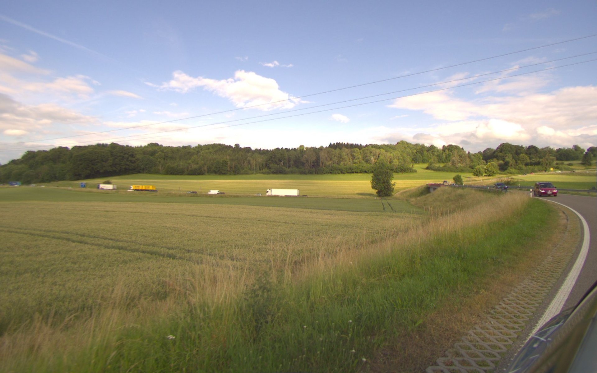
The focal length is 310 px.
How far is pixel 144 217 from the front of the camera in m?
39.0

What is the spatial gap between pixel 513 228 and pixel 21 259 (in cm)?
2325

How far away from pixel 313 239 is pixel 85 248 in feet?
56.0

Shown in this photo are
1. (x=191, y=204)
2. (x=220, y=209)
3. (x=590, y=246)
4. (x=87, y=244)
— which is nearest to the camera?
(x=590, y=246)

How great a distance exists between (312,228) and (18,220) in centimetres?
3312

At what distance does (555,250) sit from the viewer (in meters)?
7.24

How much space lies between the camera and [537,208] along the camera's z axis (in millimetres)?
19630

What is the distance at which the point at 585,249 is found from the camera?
284 inches

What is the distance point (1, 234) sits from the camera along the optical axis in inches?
922

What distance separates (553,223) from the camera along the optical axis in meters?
12.5

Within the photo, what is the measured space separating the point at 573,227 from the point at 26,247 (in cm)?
2878

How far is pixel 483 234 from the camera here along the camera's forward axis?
9.37 m

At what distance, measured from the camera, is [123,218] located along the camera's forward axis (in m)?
37.9

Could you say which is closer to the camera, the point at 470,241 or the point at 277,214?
the point at 470,241

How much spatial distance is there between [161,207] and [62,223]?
3152cm

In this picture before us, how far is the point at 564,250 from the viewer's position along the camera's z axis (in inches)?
281

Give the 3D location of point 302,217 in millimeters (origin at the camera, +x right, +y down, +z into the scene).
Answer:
(1210, 5179, 48768)

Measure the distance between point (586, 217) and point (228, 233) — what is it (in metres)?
25.0

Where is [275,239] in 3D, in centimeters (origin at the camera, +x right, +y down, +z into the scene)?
(-166, 473, 2669)

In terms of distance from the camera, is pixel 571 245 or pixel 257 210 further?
pixel 257 210

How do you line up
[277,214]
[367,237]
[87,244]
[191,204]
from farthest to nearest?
[191,204] > [277,214] > [367,237] > [87,244]

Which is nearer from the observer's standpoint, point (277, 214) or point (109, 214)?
point (109, 214)

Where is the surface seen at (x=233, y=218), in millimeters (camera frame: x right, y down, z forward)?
(-8168, 4554, 41151)
